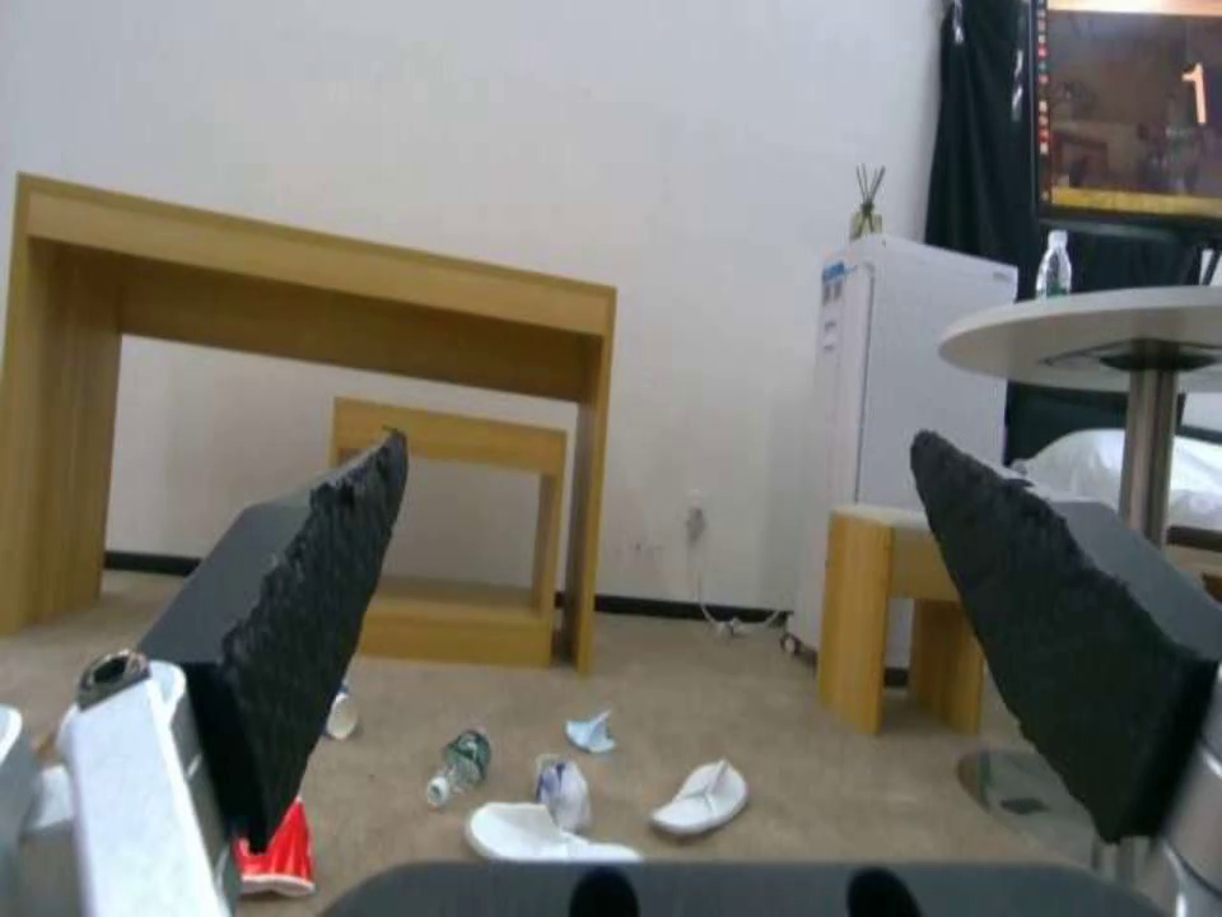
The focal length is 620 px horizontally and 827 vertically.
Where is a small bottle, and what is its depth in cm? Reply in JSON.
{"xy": [469, 755], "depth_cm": 108.0}
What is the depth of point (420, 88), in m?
2.20
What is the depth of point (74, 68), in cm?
196.9
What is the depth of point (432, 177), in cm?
221.3
